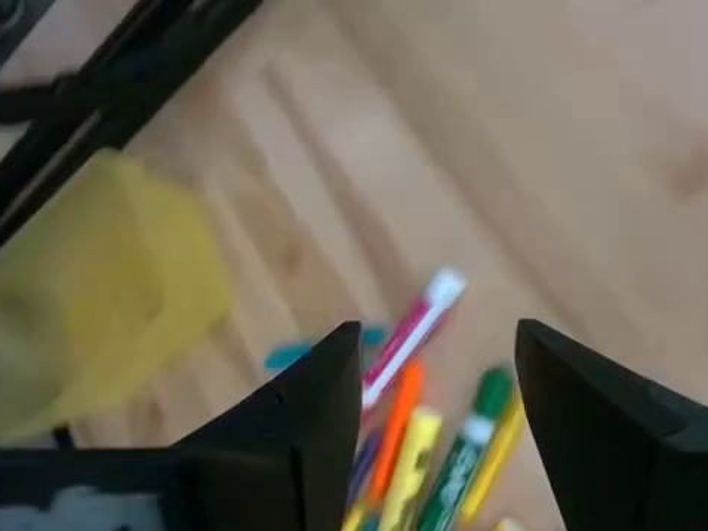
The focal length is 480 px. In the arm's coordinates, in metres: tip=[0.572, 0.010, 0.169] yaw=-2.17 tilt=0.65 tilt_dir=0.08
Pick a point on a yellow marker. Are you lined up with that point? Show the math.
Yellow marker: at (400, 509)
Spot straight below the gripper: (556, 336)
Offset right in the picture ~ -0.088 m
Offset up in the picture ~ -0.099 m
Picture right, in the arm's axes = (cos(yaw), sin(yaw)) = (cos(-2.17), sin(-2.17)) = (-0.564, -0.826)
Picture up, in the arm's axes = (-sin(yaw), cos(yaw)) = (0.826, -0.564)
Move = offset right * picture right + offset up * picture up = -0.088 * (-0.564, -0.826) + (-0.099) * (0.826, -0.564) = (-0.032, 0.129) m
Goal = tip + move = (0.572, 0.010) + (-0.032, 0.129) = (0.540, 0.139) m
Length of the move = sqrt((-0.032)**2 + 0.129**2) = 0.133 m
Lined up (within 0.02 m)? 0.133 >= 0.02, so no
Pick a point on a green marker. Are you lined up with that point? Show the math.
Green marker: at (492, 398)
Spot straight below the gripper: (556, 336)
Offset right in the picture ~ -0.034 m
Offset up in the picture ~ -0.034 m
Picture right, in the arm's axes = (cos(yaw), sin(yaw)) = (cos(-2.17), sin(-2.17)) = (-0.564, -0.826)
Picture up, in the arm's axes = (-sin(yaw), cos(yaw)) = (0.826, -0.564)
Move = offset right * picture right + offset up * picture up = -0.034 * (-0.564, -0.826) + (-0.034) * (0.826, -0.564) = (-0.009, 0.047) m
Goal = tip + move = (0.572, 0.010) + (-0.009, 0.047) = (0.563, 0.057) m
Length of the move = sqrt((-0.009)**2 + 0.047**2) = 0.048 m
Lined up (within 0.02 m)? 0.048 >= 0.02, so no
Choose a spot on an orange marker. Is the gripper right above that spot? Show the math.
Orange marker: at (413, 371)
Spot straight below the gripper: (556, 336)
Offset right in the picture ~ -0.080 m
Offset up in the picture ~ -0.021 m
Picture right, in the arm's axes = (cos(yaw), sin(yaw)) = (cos(-2.17), sin(-2.17)) = (-0.564, -0.826)
Picture up, in the arm's axes = (-sin(yaw), cos(yaw)) = (0.826, -0.564)
Move = offset right * picture right + offset up * picture up = -0.080 * (-0.564, -0.826) + (-0.021) * (0.826, -0.564) = (0.028, 0.078) m
Goal = tip + move = (0.572, 0.010) + (0.028, 0.078) = (0.600, 0.088) m
Length of the move = sqrt(0.028**2 + 0.078**2) = 0.083 m
Lined up (within 0.02 m)? 0.083 >= 0.02, so no
